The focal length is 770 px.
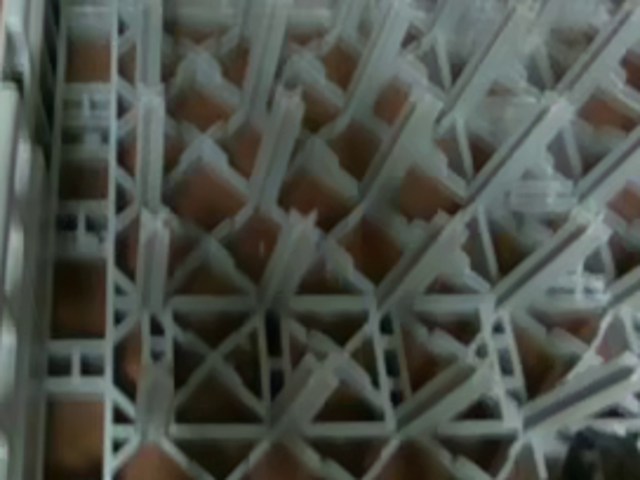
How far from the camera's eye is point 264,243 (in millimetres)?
355

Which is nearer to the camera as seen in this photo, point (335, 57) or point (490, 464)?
point (490, 464)

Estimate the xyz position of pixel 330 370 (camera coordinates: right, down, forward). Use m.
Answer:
(0.002, 0.041, 0.250)

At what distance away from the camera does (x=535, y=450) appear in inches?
13.04

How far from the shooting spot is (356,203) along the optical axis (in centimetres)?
37.4

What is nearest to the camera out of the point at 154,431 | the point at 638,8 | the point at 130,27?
the point at 154,431

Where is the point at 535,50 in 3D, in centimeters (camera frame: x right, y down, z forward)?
(11.3, -10.3, 44.0)

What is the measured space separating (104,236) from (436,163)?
0.541 ft

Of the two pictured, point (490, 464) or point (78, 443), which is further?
point (490, 464)

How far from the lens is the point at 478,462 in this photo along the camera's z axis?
0.331 metres

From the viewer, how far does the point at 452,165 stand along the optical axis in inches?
15.52

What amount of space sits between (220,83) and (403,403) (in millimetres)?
178

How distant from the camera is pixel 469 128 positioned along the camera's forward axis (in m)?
0.404

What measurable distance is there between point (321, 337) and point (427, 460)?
0.065m

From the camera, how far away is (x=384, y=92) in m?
0.411

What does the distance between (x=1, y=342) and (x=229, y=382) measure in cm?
10.2

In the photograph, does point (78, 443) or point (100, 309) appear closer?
point (78, 443)

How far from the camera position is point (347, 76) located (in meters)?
0.411

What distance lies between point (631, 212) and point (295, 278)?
0.188 m

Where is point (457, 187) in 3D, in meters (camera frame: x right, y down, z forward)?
(0.064, -0.026, 0.388)

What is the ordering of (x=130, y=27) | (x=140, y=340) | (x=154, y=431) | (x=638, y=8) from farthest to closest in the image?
(x=130, y=27), (x=638, y=8), (x=140, y=340), (x=154, y=431)

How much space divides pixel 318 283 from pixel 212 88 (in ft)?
0.381

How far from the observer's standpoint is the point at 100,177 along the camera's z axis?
0.353 metres
